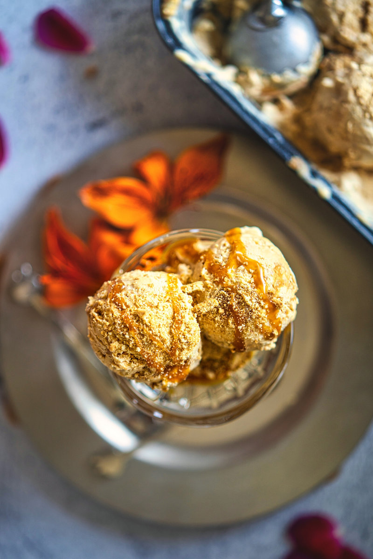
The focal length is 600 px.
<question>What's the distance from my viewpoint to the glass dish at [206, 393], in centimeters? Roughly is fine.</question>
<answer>Roughly 29 centimeters.</answer>
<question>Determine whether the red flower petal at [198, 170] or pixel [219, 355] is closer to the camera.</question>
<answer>Pixel [219, 355].</answer>
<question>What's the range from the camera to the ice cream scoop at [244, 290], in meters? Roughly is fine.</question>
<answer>Roughly 0.24 meters.</answer>
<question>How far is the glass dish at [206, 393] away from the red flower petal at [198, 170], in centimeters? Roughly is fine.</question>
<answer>Roughly 12 centimeters.</answer>
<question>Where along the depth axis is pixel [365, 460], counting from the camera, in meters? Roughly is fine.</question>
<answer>Roughly 0.35 meters.</answer>
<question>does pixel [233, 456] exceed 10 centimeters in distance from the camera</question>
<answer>Yes.</answer>
